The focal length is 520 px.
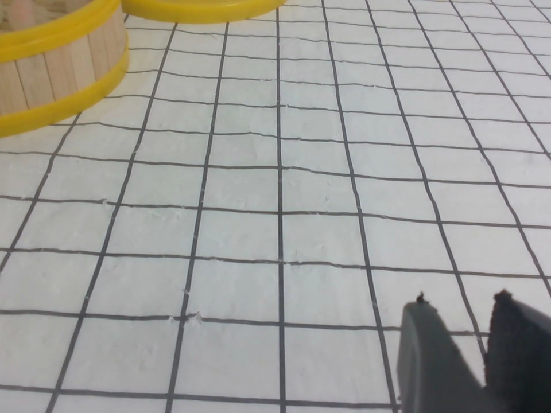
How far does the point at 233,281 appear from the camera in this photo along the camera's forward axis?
0.27 metres

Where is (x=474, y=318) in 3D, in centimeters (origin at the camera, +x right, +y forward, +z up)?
(9.8, 26.0, -5.5)

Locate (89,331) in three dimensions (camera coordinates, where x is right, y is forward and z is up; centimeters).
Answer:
(-8.6, 23.8, -5.8)

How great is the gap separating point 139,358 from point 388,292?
12.7cm

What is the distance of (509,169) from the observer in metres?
0.36

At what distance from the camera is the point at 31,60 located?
32.6 cm

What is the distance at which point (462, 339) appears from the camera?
0.25 meters

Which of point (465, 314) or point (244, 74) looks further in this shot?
point (244, 74)

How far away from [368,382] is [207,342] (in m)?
0.07

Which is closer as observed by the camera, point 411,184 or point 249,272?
point 249,272

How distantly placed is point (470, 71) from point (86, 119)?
31.9 cm

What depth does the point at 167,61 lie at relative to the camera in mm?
435

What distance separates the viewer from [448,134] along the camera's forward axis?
15.07 inches

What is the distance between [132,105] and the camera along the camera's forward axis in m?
0.38

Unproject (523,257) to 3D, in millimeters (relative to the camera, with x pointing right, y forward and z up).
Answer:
(138, 294, -29)

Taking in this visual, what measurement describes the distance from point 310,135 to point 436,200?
9.9 cm

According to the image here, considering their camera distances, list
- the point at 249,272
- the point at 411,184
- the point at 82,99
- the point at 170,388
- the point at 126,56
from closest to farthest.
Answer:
the point at 170,388 → the point at 249,272 → the point at 411,184 → the point at 82,99 → the point at 126,56

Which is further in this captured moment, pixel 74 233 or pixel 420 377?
pixel 74 233

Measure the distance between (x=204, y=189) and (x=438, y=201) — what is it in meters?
0.14

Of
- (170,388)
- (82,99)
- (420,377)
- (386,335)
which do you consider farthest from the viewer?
(82,99)

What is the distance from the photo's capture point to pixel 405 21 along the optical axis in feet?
1.73

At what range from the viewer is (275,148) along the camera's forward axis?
1.166 ft

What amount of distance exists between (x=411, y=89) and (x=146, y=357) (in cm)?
30.7
